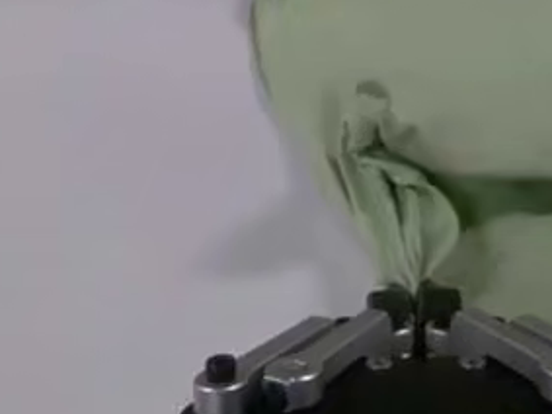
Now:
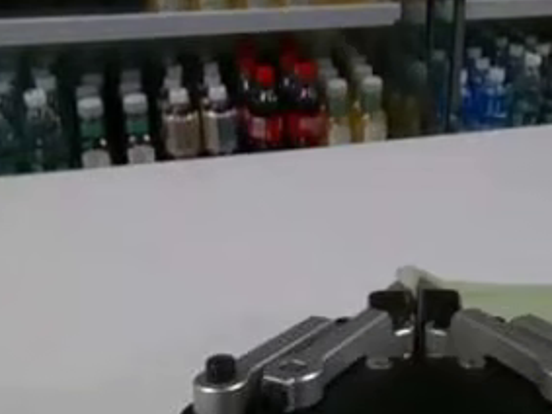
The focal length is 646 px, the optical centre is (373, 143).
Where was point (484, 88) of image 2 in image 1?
out of view
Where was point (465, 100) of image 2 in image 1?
out of view
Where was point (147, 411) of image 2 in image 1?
out of view
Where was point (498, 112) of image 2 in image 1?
out of view
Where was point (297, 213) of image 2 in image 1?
out of view
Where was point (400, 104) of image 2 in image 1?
out of view
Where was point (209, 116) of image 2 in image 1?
out of view
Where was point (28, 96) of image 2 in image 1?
out of view
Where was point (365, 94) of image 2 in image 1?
out of view
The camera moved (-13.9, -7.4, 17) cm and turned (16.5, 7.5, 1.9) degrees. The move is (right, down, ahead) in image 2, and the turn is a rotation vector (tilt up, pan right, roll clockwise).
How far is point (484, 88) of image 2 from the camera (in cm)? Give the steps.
In image 1: out of view, so can't triangulate
Depth by eye ~ 131.5 cm
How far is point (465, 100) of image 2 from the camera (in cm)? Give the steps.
In image 1: out of view, so can't triangulate
Depth by eye ~ 130.5 cm
